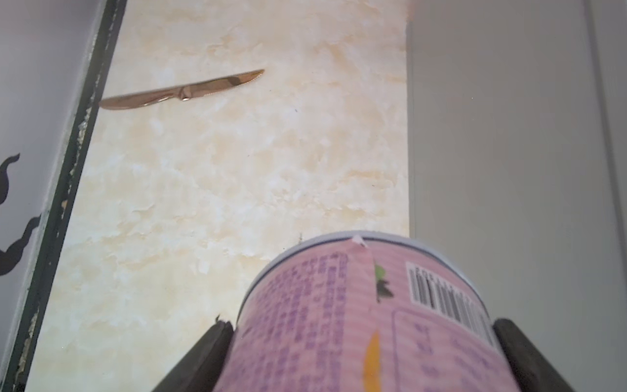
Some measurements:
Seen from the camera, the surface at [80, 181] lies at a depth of 0.465 m.
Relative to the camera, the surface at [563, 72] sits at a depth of 0.144 m.
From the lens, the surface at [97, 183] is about 0.463 m away.
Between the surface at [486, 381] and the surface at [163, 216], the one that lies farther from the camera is the surface at [163, 216].
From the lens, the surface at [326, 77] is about 0.472 m away.
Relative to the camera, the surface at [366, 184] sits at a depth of 0.454 m.
